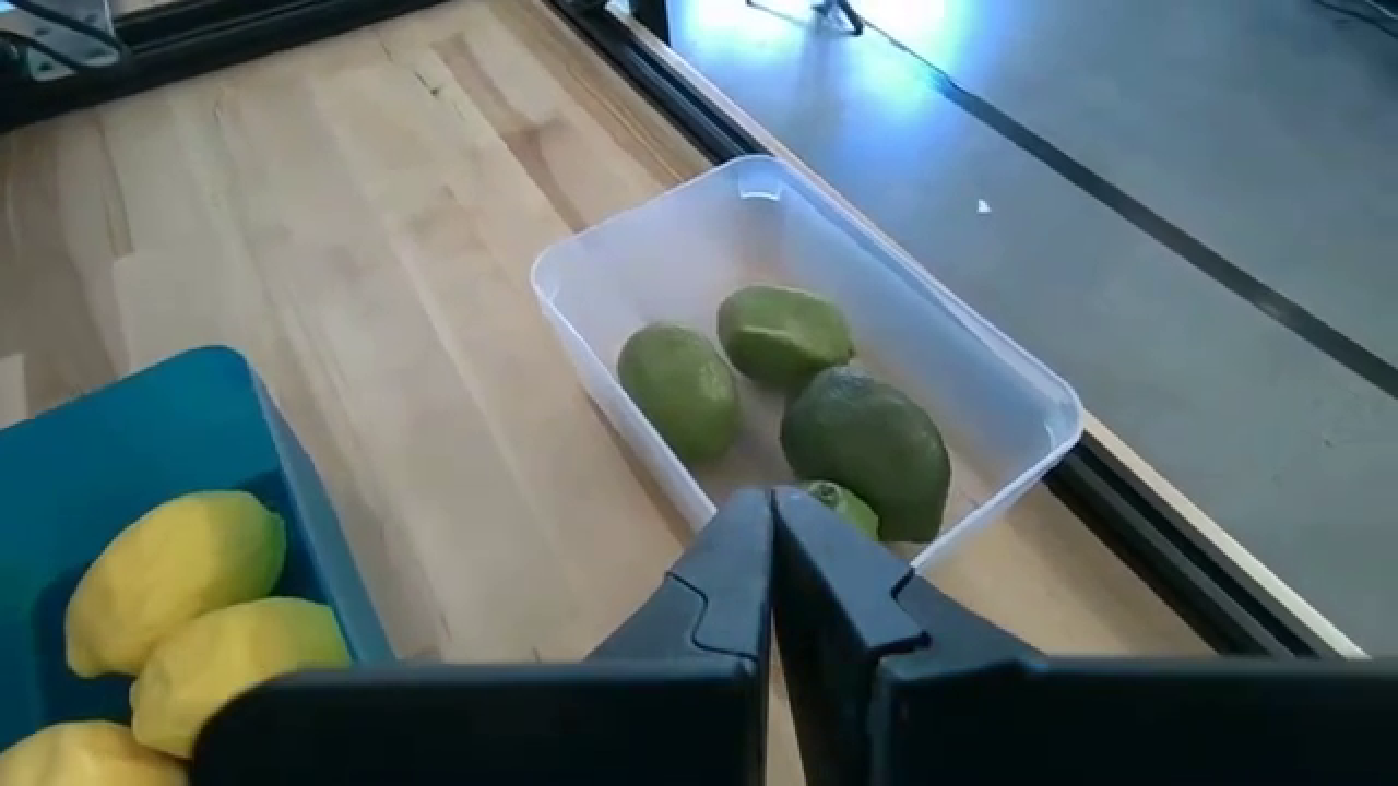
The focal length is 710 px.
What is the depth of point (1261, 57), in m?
2.044
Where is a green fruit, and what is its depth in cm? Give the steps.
Location: (671, 370)
Endpoints: (640, 332), (730, 445)
Size in the image = √((730 − 640)² + (445 − 332)²) = 144 px
Physical size ≈ 5.9 cm
Distance = focal length × physical size ÷ size in the image = 710 × 5.9 ÷ 144 = 29.1 cm
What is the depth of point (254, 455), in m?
0.296
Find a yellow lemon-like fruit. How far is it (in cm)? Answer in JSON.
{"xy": [103, 749], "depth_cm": 20.2}
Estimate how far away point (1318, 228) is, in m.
1.626
